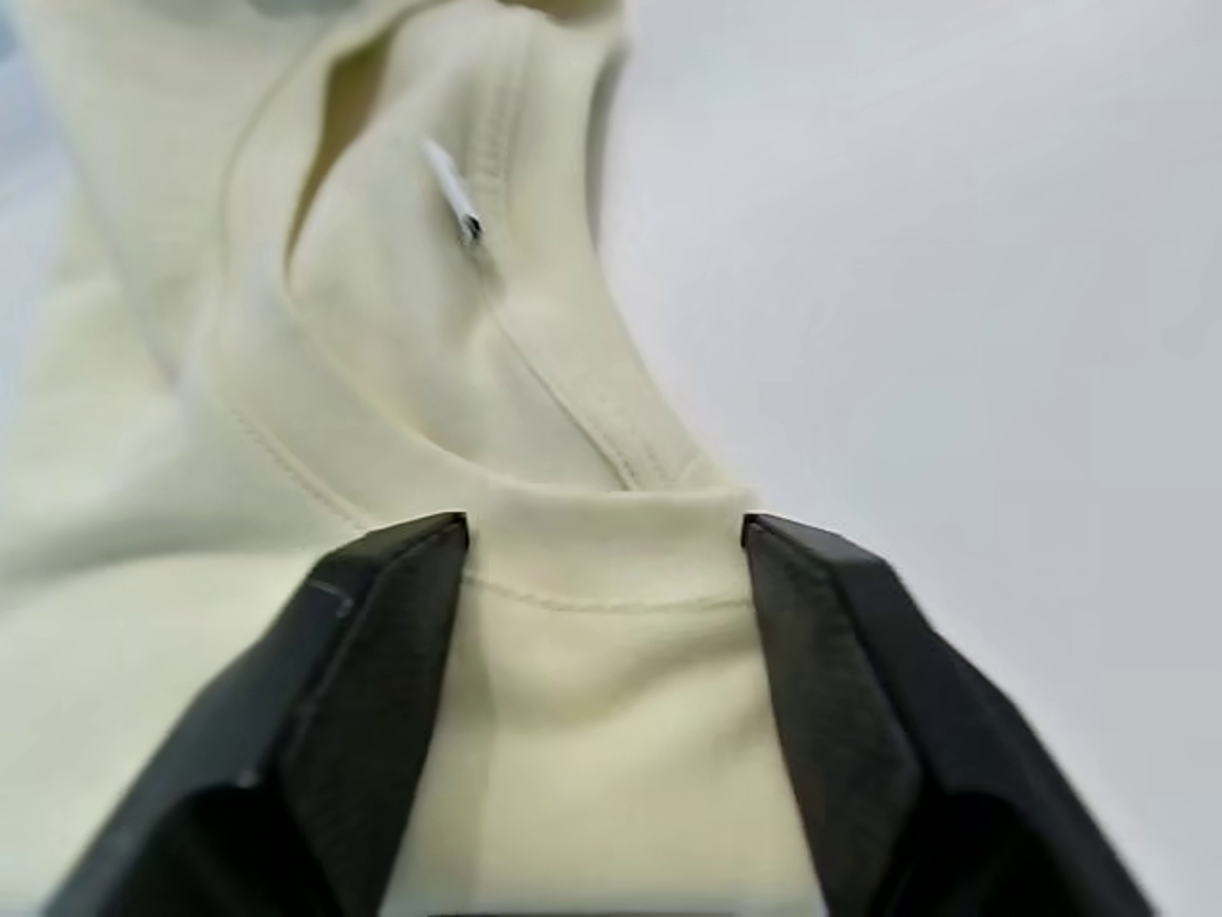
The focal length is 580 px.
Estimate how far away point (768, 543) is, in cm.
9.0
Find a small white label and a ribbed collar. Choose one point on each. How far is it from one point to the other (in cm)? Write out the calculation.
Small white label: pixel (451, 191), depth ~ 11.9 cm
Ribbed collar: pixel (478, 512), depth ~ 10.2 cm
Offset in the image plane ~ 6.6 cm
Depth offset = 11.9 - 10.2 = 1.7 cm
Total distance = sqrt(offset in the image plane**2 + depth offset**2) = sqrt(6.6**2 + 1.7**2) = 6.8 cm
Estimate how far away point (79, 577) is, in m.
0.11
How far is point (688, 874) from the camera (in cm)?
7.9
